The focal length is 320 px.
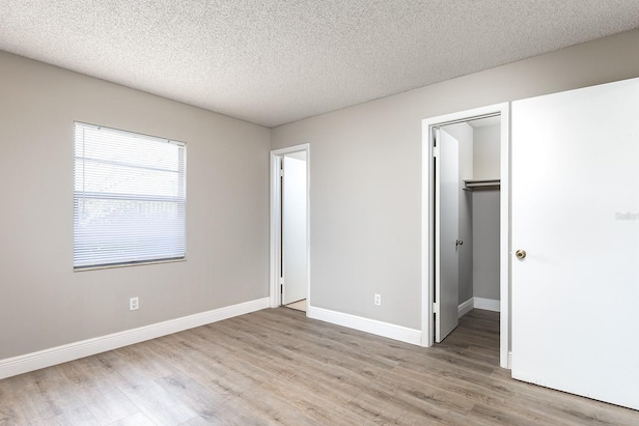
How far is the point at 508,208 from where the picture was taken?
2555 mm

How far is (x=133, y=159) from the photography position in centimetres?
323

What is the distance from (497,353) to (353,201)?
2009 mm

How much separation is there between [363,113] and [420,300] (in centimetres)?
207

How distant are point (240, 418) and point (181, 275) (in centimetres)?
201

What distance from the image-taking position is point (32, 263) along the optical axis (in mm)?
2602

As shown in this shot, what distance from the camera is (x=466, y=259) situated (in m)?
4.23

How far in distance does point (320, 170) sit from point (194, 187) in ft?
4.87

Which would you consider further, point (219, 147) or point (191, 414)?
point (219, 147)

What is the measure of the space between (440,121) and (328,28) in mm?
1395

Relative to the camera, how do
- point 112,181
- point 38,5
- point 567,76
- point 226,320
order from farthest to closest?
1. point 226,320
2. point 112,181
3. point 567,76
4. point 38,5

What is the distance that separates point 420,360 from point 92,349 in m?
2.90

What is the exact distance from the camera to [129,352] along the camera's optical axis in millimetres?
2931

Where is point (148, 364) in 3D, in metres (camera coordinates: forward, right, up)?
(2.70, -1.44, -1.28)

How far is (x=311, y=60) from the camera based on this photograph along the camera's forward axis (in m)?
2.63

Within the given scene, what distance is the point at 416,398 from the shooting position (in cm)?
214

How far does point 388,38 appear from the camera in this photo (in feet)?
7.53

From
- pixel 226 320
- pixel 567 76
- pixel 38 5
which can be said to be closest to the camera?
pixel 38 5

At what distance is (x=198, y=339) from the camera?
326 centimetres

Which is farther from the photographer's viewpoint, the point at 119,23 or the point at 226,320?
the point at 226,320

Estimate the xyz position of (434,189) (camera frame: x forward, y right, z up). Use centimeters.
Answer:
(313, 113, 23)

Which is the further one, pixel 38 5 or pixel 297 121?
pixel 297 121

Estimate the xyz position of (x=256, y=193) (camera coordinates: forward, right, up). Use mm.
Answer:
(4363, -852, 268)
